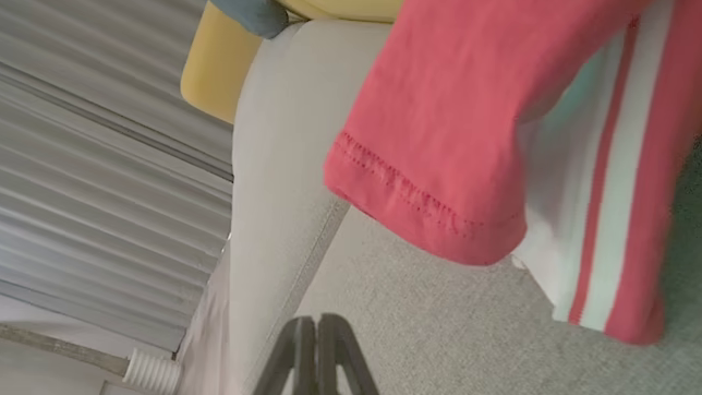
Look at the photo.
Q: Distance of the spot at pixel (468, 145) from the lens? Measure in meters. Answer in JSON.
A: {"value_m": 0.15}
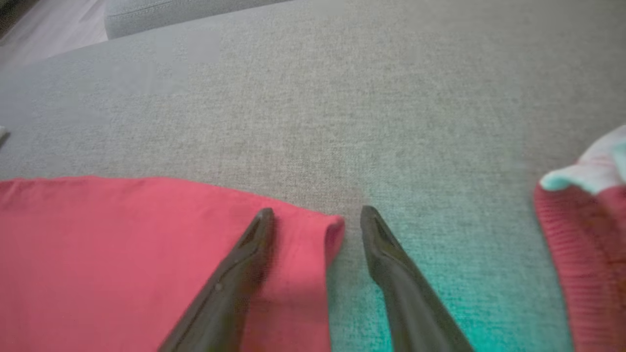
Q: Distance of the spot at pixel (158, 223) from the lens? Measure in meters. Answer in JSON.
A: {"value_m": 0.11}
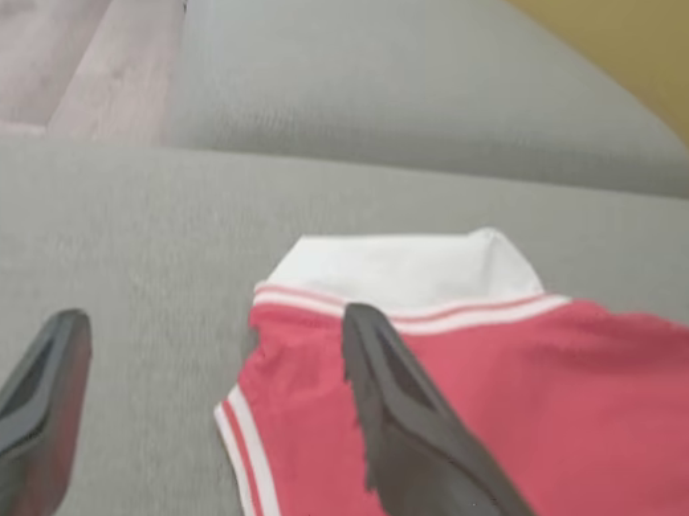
Q: Distance of the spot at pixel (51, 7) from the lens? Measure in meters. Answer in JSON.
A: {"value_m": 1.86}
